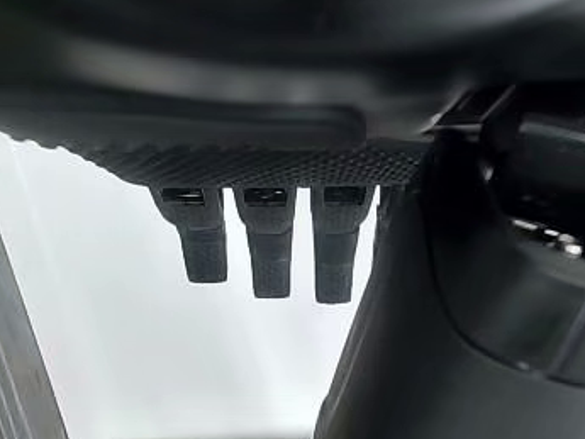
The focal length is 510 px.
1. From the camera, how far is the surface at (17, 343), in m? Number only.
0.703
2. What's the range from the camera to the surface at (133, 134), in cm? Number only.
6.5
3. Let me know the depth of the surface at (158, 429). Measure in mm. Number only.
666
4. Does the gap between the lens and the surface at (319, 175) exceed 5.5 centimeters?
yes
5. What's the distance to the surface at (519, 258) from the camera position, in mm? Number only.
55
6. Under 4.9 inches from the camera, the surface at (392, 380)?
yes
